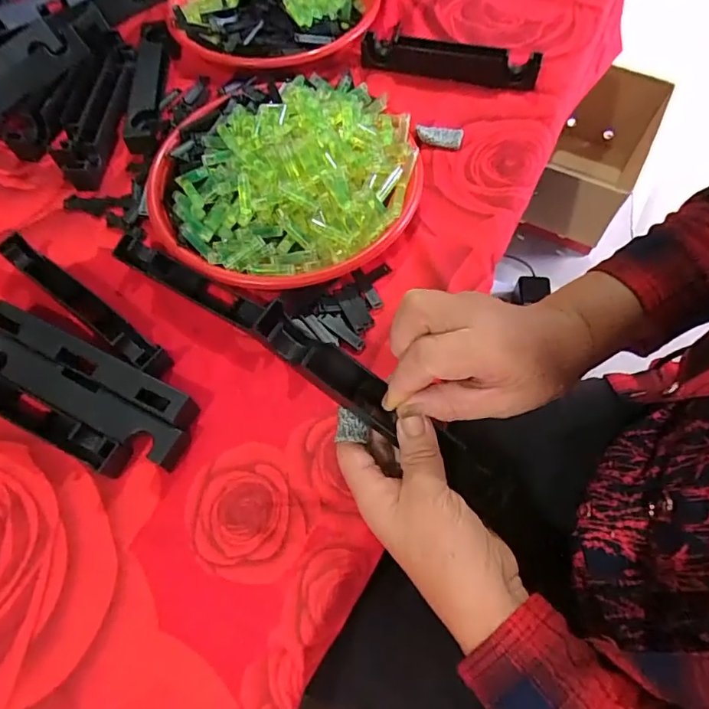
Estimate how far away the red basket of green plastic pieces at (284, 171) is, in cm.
46.8
